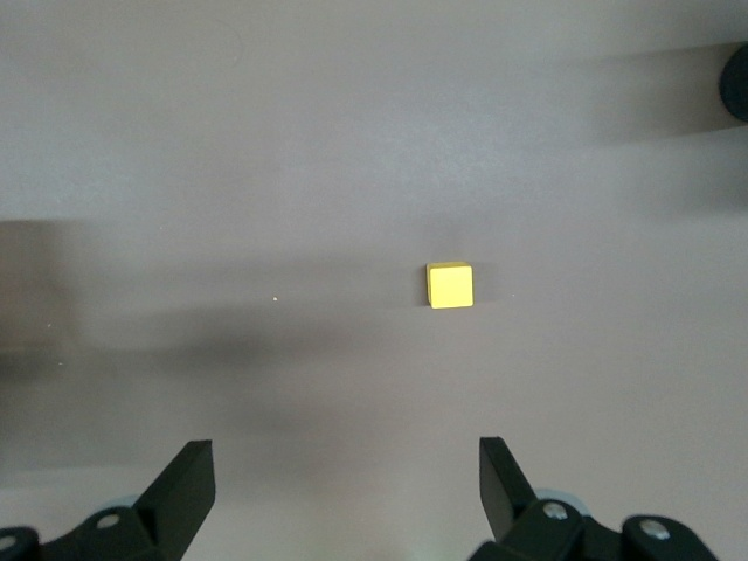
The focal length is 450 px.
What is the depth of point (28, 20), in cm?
54.0
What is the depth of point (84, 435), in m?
0.638
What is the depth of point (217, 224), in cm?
58.1
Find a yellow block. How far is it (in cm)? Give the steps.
Pixel: (448, 279)
Opposite edges: (448, 262), (451, 306)
Size in the image = √((451 − 448)² + (306 − 262)²) = 44 px
Actual size ≈ 5.4 cm
Depth = focal length × actual size / size in the image = 450 × 5.4 / 44 = 55.2 cm
